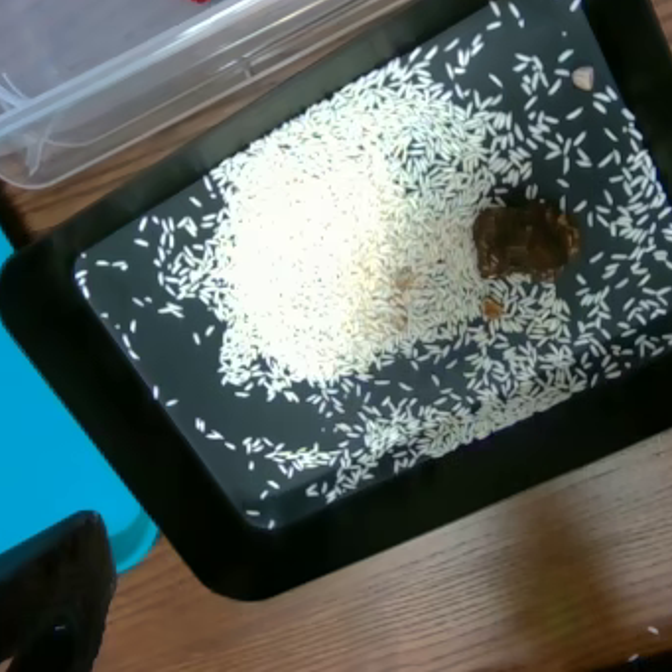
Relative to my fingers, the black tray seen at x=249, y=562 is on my left.
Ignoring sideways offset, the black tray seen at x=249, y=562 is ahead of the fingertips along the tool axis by 164 millimeters.
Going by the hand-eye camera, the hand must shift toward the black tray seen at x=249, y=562 down.
